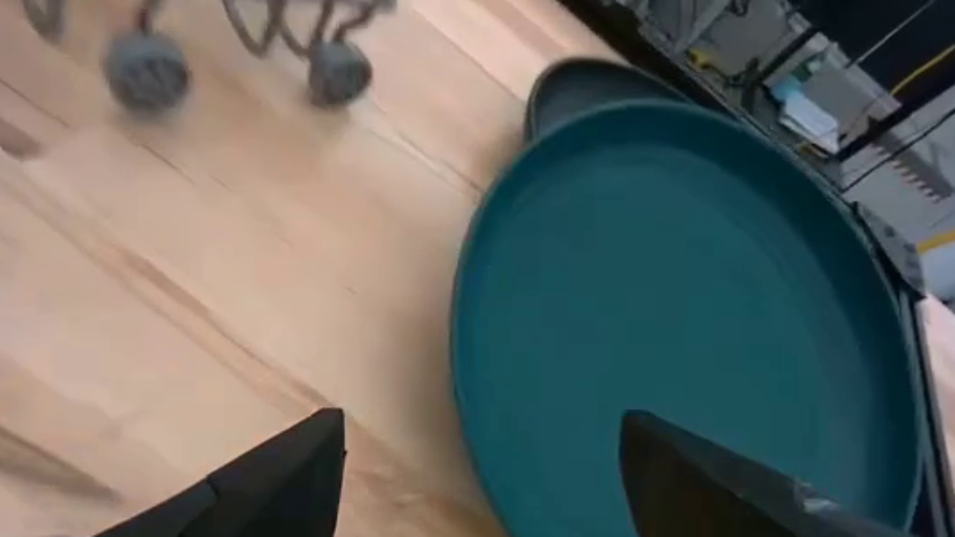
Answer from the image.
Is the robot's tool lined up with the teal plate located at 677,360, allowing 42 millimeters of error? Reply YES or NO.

NO

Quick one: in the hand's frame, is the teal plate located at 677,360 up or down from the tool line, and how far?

down: 3.4 centimeters

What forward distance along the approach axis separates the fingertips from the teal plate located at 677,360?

around 10.5 centimeters

